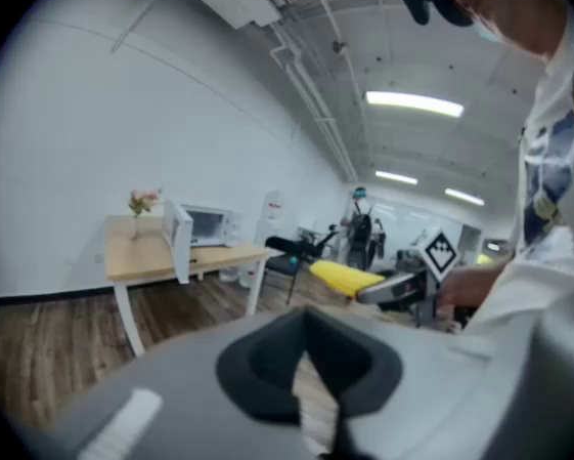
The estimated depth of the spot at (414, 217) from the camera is 4.37 m.
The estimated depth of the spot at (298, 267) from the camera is 1.91 m.
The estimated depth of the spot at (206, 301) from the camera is 1.46 m.
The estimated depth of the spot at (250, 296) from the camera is 1.28 m.
